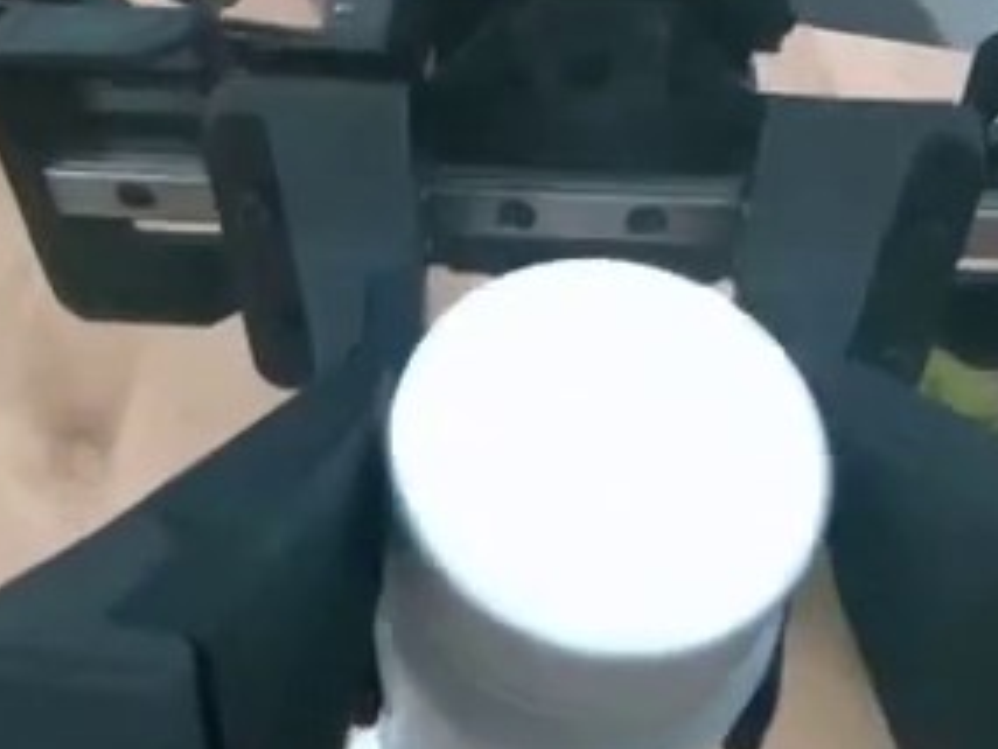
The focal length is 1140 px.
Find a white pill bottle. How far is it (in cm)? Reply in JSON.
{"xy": [611, 453], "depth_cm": 8.7}
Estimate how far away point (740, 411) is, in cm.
8.9
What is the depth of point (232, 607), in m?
0.063
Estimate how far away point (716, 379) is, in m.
0.091
